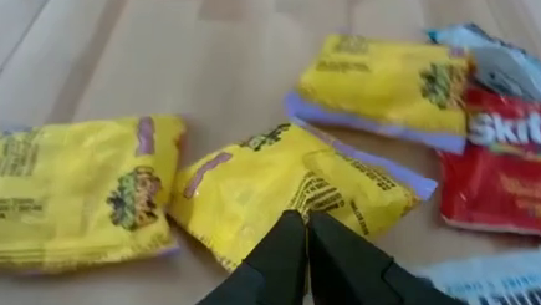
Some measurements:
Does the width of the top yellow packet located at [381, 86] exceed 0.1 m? Nope
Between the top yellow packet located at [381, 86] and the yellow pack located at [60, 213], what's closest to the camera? The yellow pack
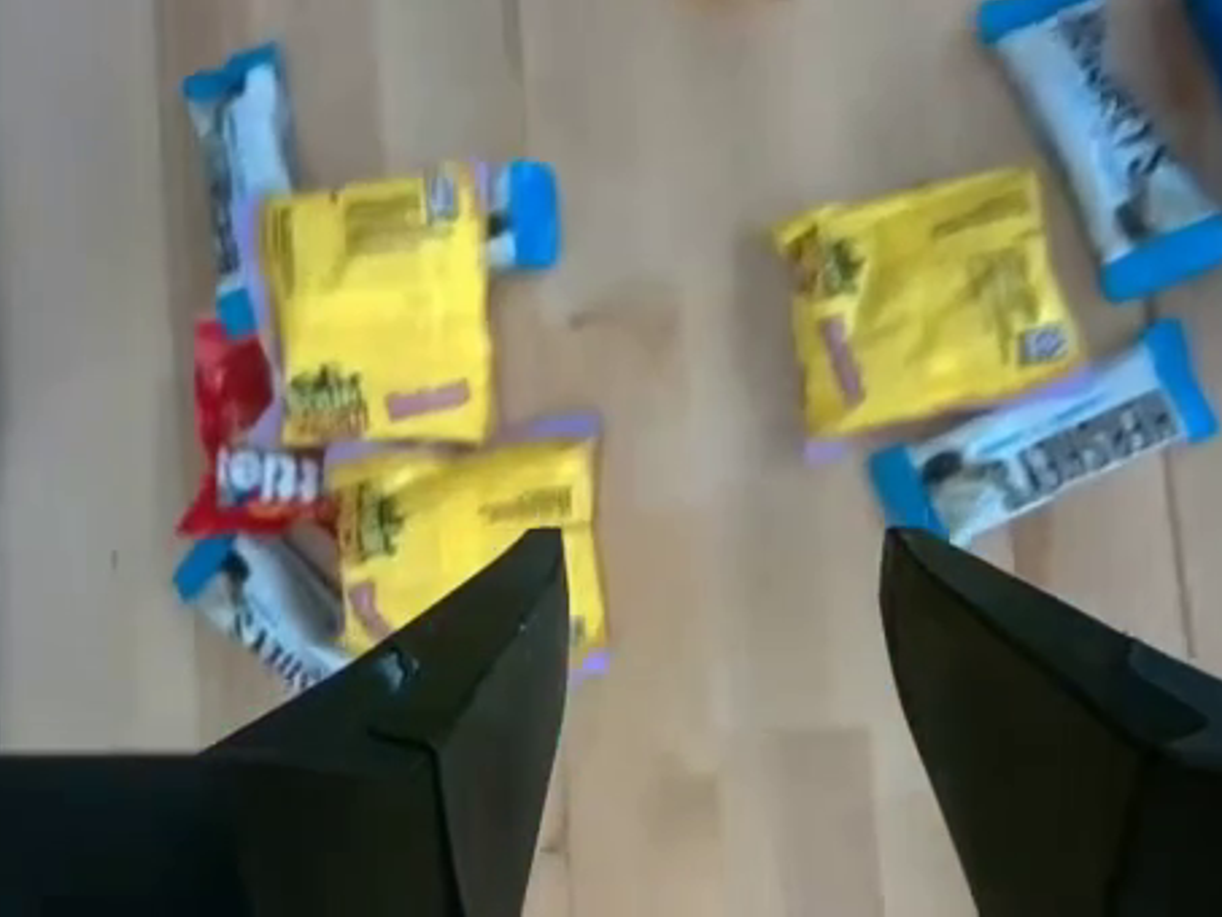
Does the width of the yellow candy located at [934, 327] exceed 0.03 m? Yep
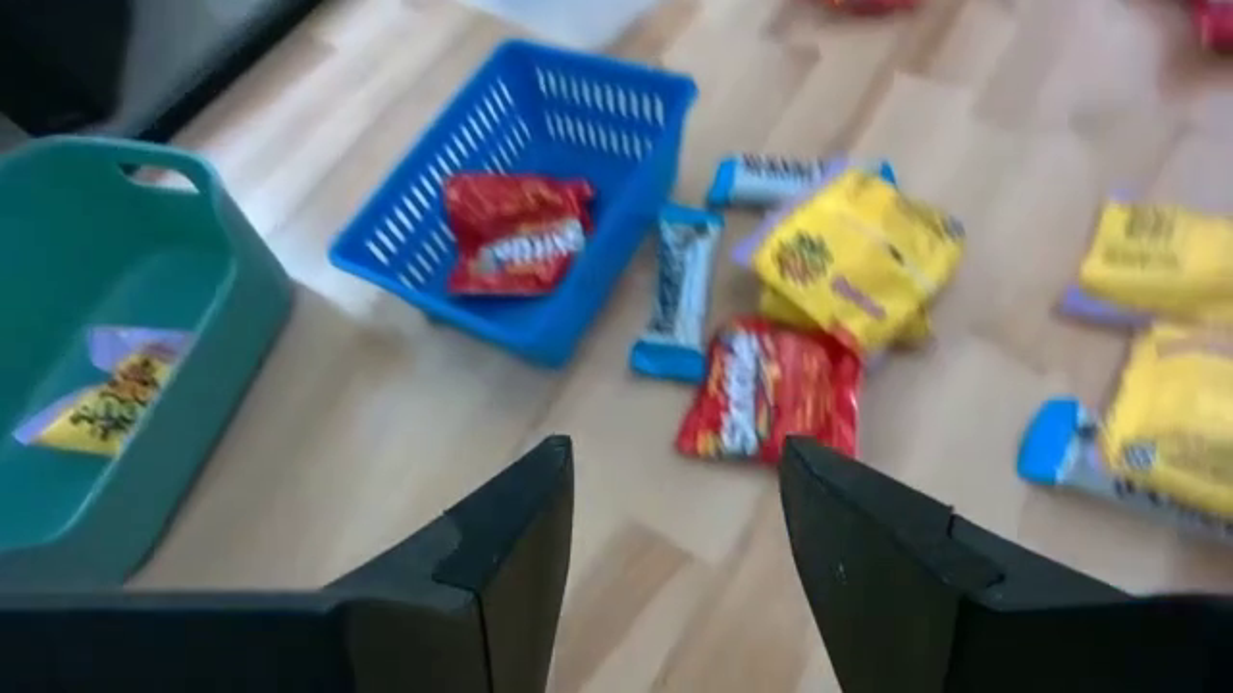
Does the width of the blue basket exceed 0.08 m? Yep
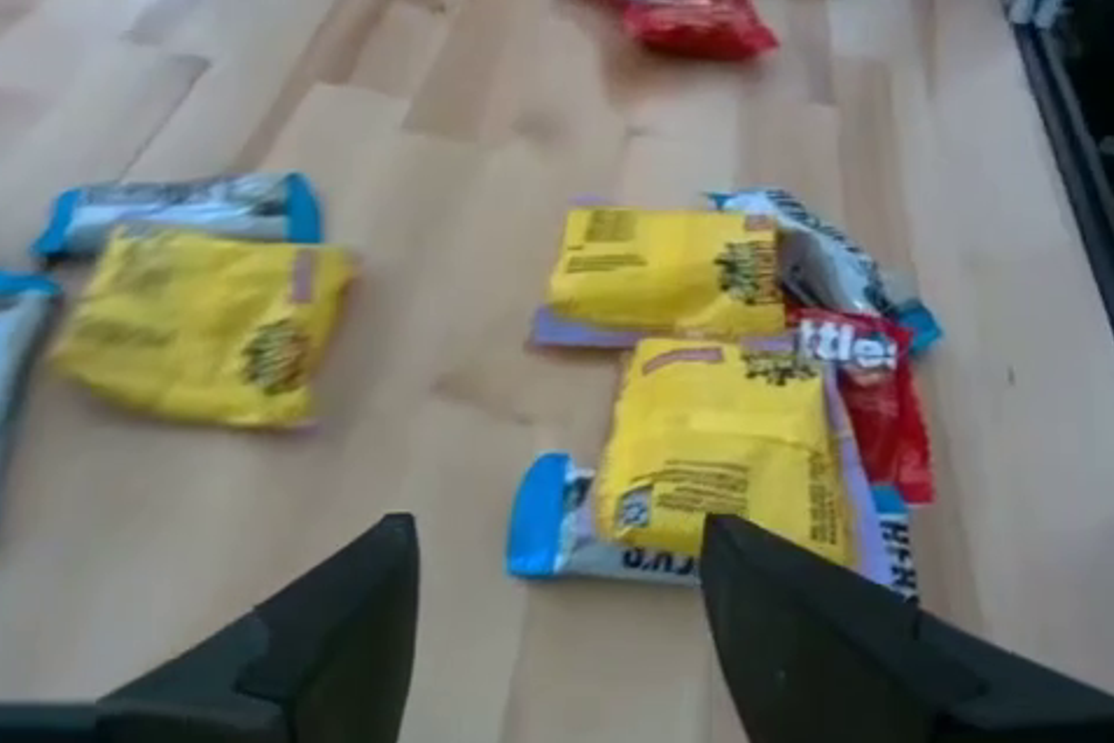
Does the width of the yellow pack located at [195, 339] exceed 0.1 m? Nope
